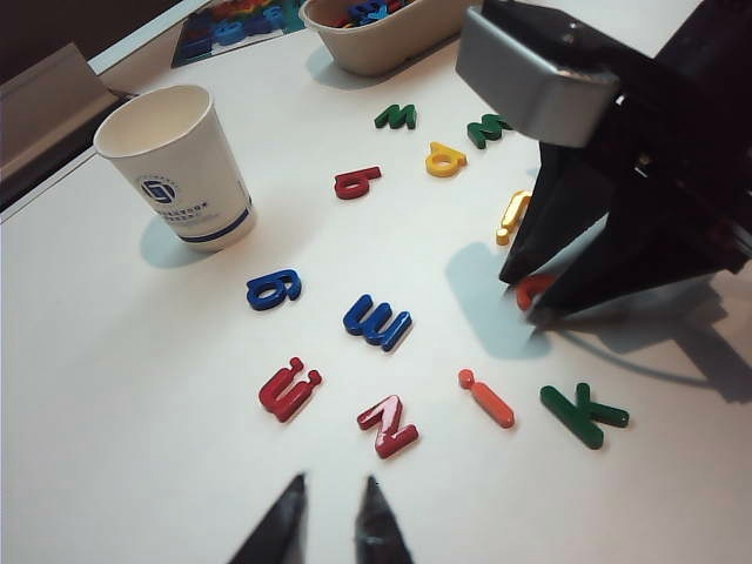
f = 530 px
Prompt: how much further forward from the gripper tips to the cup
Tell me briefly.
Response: Close to 21.8 cm.

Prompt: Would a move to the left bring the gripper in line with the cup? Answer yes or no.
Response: Yes

